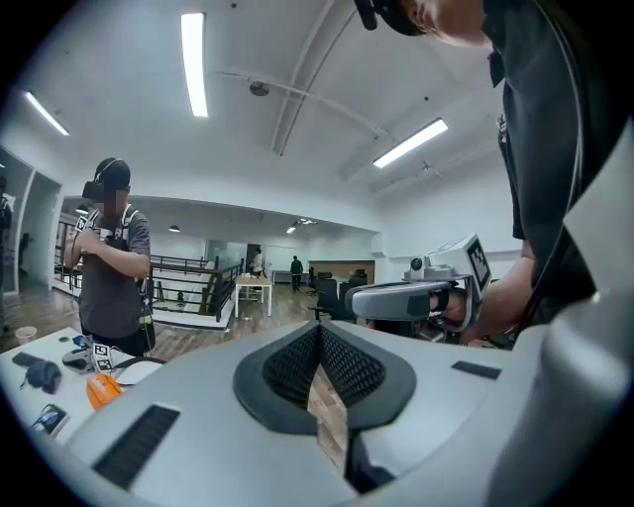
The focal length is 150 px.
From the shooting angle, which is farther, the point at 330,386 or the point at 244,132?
the point at 244,132

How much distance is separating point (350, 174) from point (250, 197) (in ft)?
7.223

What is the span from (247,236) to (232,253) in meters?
0.860

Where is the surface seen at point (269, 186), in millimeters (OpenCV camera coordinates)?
(-892, -1196, 2625)

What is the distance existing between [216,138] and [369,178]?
3.444 meters

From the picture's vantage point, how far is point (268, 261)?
17.395 ft

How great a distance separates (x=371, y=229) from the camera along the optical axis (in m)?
3.565

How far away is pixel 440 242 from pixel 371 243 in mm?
1769

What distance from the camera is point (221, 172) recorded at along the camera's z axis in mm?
2254

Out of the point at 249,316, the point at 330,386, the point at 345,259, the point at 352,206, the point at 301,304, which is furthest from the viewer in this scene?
the point at 345,259

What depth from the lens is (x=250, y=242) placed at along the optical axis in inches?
193.48

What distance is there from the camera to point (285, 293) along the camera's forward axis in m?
5.570

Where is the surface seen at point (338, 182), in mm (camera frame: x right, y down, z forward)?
(493, -1577, 3302)

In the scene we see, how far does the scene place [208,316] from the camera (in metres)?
2.241

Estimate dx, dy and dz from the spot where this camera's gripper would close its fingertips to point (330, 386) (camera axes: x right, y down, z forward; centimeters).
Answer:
(12.3, 131.4, 106.4)

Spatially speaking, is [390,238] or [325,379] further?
[390,238]

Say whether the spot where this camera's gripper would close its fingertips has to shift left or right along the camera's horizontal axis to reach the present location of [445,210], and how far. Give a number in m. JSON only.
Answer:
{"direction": "right", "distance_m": 2.463}

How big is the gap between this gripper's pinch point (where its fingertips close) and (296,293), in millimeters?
5894

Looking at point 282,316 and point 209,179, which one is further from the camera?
point 282,316

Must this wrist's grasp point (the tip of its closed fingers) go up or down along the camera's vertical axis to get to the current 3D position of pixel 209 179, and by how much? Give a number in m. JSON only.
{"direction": "up", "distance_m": 1.295}

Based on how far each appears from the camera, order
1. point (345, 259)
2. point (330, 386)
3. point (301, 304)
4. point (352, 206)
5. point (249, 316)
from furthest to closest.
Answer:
point (345, 259), point (301, 304), point (352, 206), point (249, 316), point (330, 386)

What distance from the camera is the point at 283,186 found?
107.84 inches

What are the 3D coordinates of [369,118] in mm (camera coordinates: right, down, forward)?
(809, -2021, 1774)

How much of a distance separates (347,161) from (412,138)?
1625 mm

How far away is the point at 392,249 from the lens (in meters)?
3.487

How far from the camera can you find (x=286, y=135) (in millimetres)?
2142

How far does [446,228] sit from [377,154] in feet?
6.348
